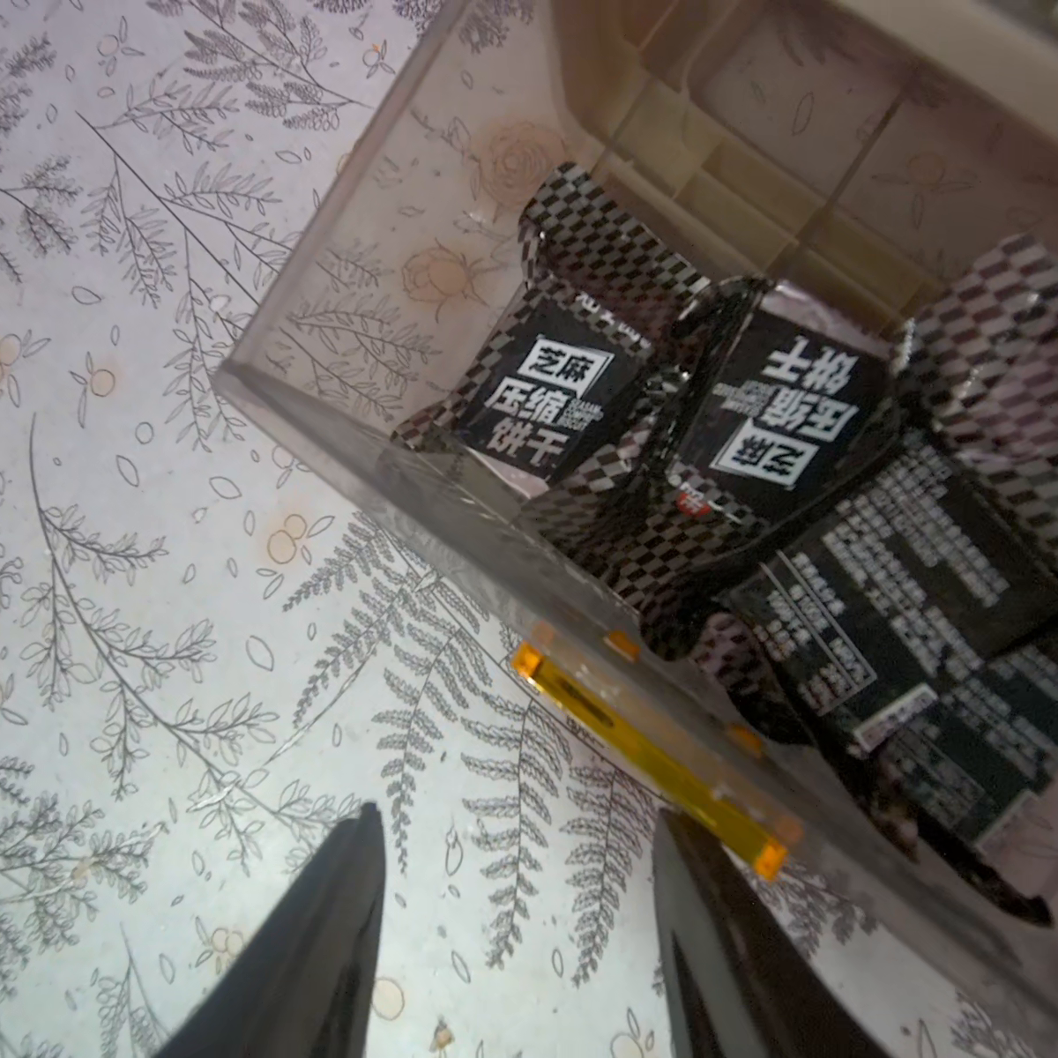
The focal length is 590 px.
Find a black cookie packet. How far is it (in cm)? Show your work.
Pixel: (551, 406)
Edges: (515, 466), (596, 330)
Size in the image = sqrt((596 - 515)^2 + (466 - 330)^2) = 158 px
True size: about 3.3 cm
Depth = focal length * true size / size in the image = 590 * 3.3 / 158 = 12.3 cm
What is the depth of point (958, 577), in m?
0.100
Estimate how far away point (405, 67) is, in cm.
18.7
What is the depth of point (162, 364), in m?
0.179
